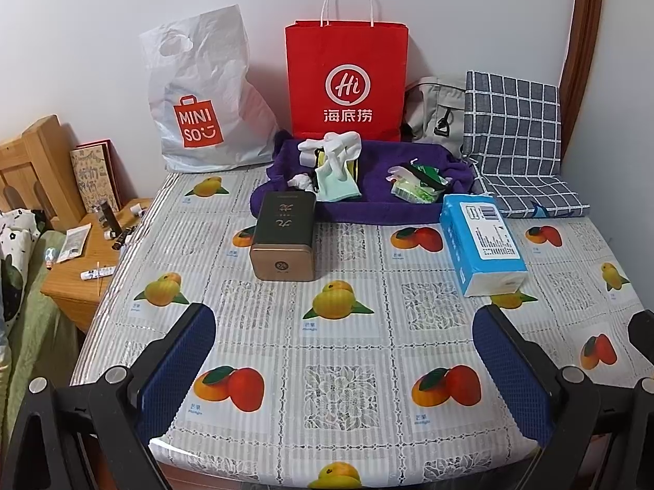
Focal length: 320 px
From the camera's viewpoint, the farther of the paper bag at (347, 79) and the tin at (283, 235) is the paper bag.
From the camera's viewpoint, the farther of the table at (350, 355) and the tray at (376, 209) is the tray.
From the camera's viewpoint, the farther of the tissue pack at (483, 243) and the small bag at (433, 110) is the small bag.
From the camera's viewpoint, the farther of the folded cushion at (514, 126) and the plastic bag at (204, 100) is the folded cushion.
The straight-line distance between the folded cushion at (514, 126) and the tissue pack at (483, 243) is 0.332 m.
